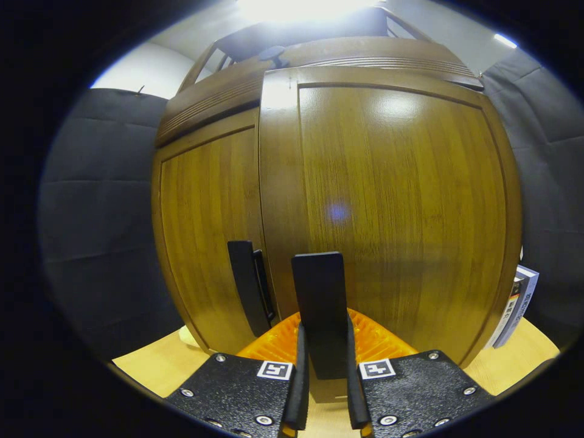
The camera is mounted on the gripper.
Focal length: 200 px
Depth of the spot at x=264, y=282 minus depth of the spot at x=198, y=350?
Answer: -17.8 cm
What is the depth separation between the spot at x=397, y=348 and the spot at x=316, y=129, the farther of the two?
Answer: 9.7 cm
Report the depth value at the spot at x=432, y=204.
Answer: 14.7 cm
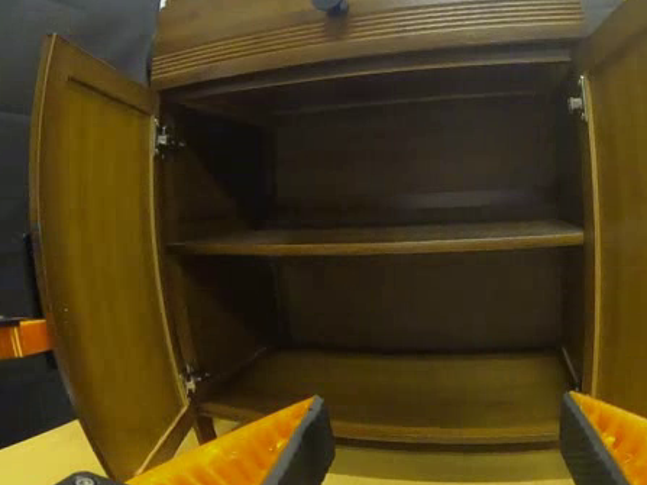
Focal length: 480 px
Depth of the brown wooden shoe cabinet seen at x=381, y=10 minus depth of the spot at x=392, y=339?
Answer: -48.0 cm
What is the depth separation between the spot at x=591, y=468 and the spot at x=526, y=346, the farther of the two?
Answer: 75.9 cm
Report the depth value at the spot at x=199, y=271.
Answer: 74.3 cm
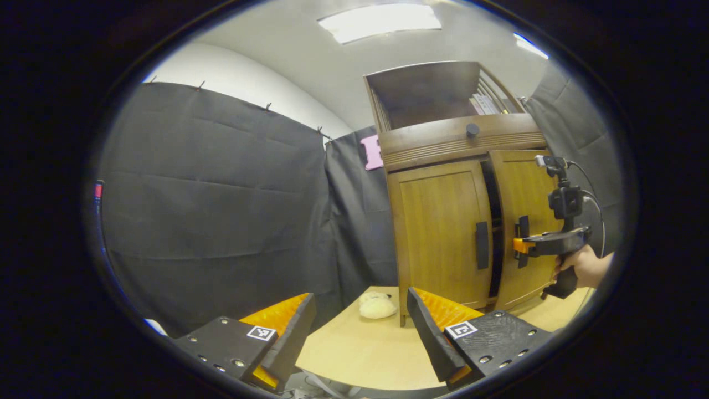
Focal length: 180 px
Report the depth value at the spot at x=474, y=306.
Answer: 35.7 cm
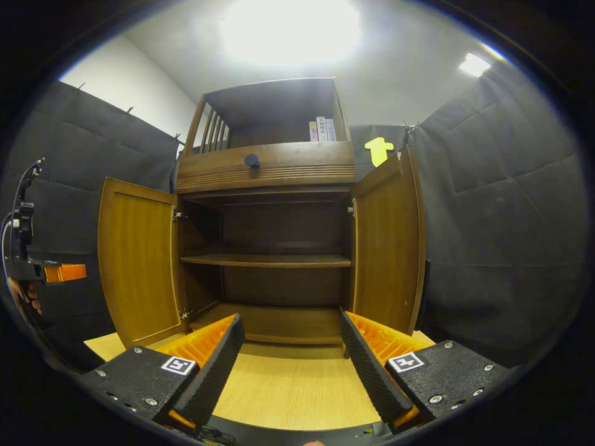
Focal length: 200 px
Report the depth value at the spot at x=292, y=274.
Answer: 92.0 cm
